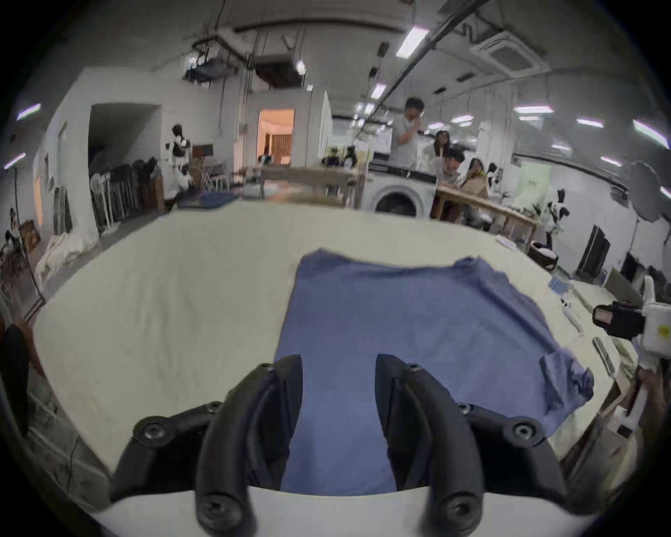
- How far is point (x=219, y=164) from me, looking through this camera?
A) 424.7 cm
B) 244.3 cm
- A) 424.7 cm
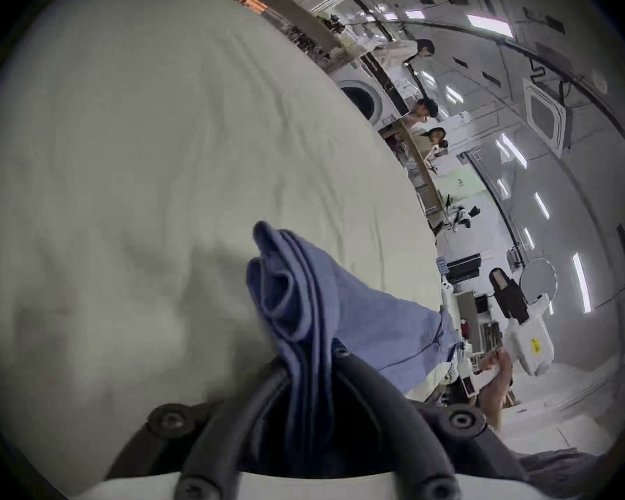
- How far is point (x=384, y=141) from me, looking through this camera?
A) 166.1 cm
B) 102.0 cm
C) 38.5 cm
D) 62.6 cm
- B) 102.0 cm
